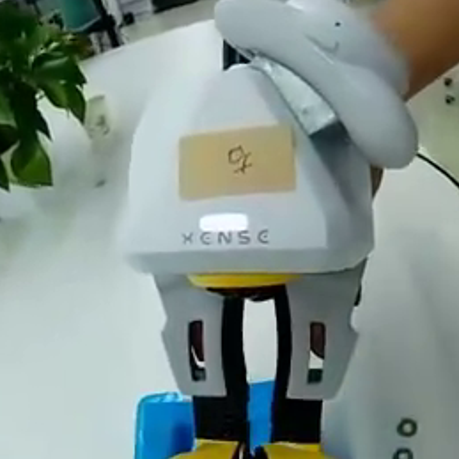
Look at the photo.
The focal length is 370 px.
Compute the real length of the tan sticker. I need it in cm. 2.4
Please tell me the depth of the tan sticker as seen from the camera. I need it in cm. 7.5
